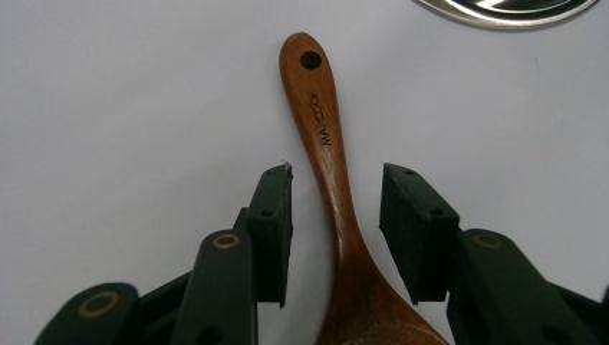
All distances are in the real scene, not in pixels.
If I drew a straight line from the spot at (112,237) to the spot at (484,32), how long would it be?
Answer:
20.5 centimeters.
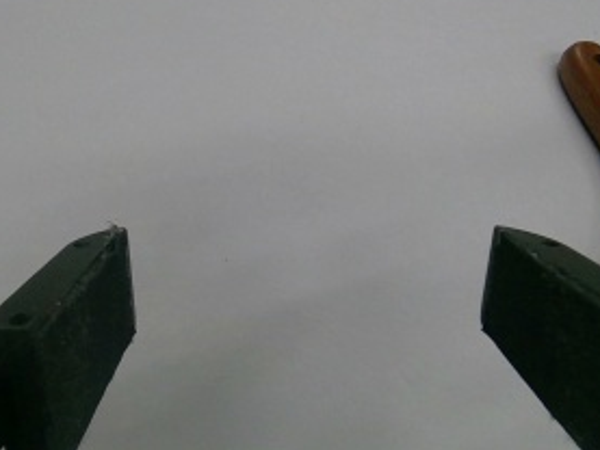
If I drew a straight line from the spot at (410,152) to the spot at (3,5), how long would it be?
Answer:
20.6 centimeters.
